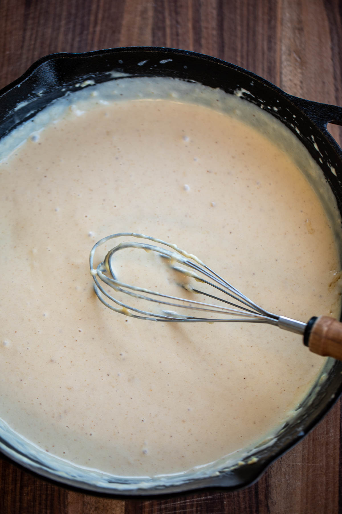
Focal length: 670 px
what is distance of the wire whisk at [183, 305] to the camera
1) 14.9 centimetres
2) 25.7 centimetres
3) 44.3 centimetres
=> 3
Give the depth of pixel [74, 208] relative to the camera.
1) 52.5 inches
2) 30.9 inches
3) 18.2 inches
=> 3
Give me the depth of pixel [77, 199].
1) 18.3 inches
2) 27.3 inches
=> 1
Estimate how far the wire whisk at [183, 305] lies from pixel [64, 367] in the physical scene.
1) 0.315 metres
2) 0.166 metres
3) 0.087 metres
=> 3
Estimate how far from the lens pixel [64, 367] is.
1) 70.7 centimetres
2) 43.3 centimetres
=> 2
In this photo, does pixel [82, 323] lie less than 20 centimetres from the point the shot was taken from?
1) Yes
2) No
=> 2
